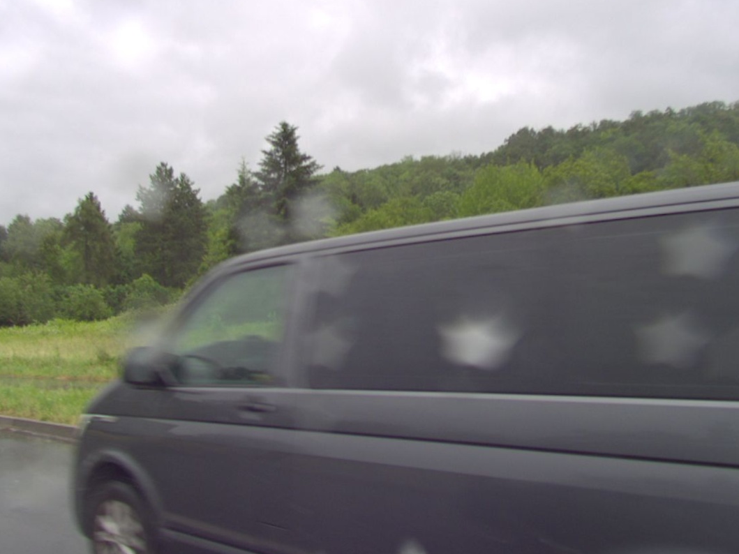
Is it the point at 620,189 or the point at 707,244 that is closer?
the point at 620,189

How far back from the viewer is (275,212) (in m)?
64.1

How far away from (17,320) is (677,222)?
210 feet

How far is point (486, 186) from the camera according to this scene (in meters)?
69.4

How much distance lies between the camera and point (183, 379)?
1531 centimetres

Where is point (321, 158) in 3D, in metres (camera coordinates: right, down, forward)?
(-0.21, -0.49, 3.00)

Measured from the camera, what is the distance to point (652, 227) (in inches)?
2207

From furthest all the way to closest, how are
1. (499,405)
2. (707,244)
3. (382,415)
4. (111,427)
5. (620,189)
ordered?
(707,244)
(620,189)
(499,405)
(111,427)
(382,415)

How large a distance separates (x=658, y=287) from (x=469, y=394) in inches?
1709

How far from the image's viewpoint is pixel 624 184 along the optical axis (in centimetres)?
5530

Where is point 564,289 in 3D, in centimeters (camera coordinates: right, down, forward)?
(1509, 100, 5533)

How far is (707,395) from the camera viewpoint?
6.59 feet

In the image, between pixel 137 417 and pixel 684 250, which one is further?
pixel 684 250

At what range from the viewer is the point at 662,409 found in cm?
205

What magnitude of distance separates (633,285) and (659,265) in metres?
2.38

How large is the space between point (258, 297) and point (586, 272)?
88.7 feet

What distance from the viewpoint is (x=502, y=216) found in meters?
60.7

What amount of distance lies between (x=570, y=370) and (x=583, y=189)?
44.3 meters

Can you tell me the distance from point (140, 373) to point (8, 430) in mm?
5669

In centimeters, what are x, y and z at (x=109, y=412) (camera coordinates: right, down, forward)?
(-390, 196, 1009)

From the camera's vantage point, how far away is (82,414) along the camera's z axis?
10118mm

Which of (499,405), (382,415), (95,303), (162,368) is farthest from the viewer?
(95,303)

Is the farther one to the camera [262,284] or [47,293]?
[47,293]
